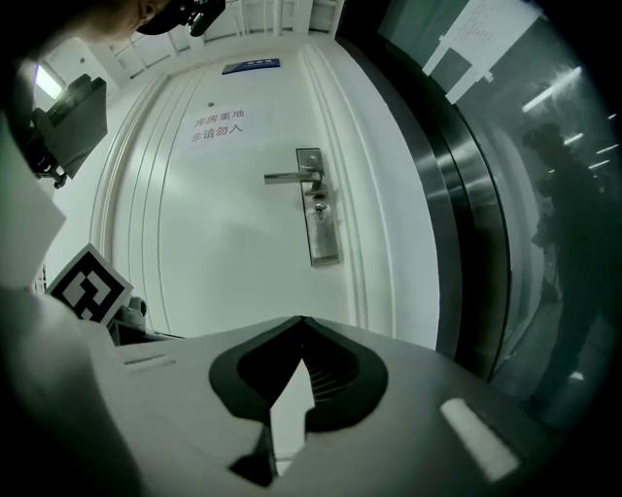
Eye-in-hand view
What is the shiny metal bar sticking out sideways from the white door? A door handle
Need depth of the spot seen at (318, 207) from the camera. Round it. 37 centimeters.
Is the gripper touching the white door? No, it isn't touching it
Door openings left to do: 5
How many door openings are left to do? There are 5 door openings left to do.
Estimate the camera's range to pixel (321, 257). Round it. I'd say 36 centimeters.
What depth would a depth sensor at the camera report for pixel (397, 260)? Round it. Pixel (397, 260) sits about 34 centimeters away.
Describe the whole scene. A wide-angle view looks toward a closed white door with a metal handle, a paper sign with red Chinese writing and a small blue sign above it. To the right is a dark-framed glass panel with papers on it and a dark figure showing in the glass. A pale gripper with black parts fills the bottom of the view, and a black-and-white square marker is on the left.
